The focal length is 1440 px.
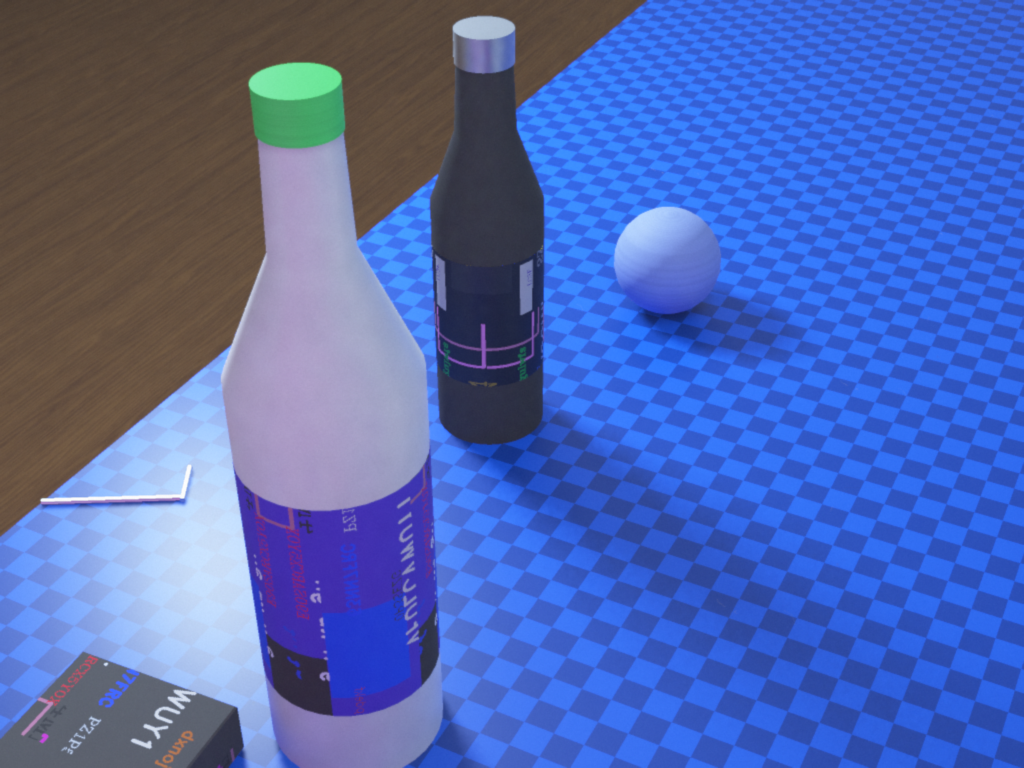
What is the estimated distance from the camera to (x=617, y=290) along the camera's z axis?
36.85 inches

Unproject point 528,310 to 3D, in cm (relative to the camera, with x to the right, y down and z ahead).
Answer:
(0.9, -3.9, 76.2)

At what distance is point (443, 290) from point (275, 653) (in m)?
0.243

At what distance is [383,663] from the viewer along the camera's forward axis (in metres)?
0.577

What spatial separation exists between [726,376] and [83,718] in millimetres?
423

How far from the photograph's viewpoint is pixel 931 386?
84.5 centimetres

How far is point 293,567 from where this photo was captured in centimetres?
54.4

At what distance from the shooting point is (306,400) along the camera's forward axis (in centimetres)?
50.2

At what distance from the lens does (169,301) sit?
230.5 centimetres

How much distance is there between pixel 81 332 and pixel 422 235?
1377 millimetres

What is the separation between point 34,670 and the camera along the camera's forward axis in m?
0.664

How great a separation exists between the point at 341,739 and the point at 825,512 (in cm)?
29.4

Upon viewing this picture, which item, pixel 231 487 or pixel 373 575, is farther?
pixel 231 487

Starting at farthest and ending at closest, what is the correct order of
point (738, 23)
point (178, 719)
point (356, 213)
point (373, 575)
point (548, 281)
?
1. point (356, 213)
2. point (738, 23)
3. point (548, 281)
4. point (178, 719)
5. point (373, 575)

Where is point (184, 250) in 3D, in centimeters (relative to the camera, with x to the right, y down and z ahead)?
(-55.6, -22.7, 243.9)

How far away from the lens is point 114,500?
0.761 m

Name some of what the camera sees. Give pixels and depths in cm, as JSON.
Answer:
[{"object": "ball", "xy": [667, 260], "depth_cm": 86.8}]

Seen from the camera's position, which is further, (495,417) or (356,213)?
(356,213)
